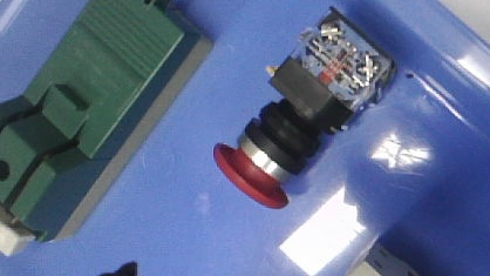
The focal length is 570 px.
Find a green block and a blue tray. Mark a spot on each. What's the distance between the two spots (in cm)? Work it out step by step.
Green block: pixel (46, 150), depth ~ 23.7 cm
Blue tray: pixel (468, 170), depth ~ 23.9 cm
Gap in the image plane ~ 17.4 cm
Depth gap = 23.9 - 23.7 = 0.2 cm
Straight-line distance = sqrt(gap in the image plane**2 + depth gap**2) = sqrt(17.4**2 + 0.2**2) = 17.4 cm
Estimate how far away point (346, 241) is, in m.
0.254
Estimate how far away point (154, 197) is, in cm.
27.5
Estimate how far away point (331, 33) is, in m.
0.222
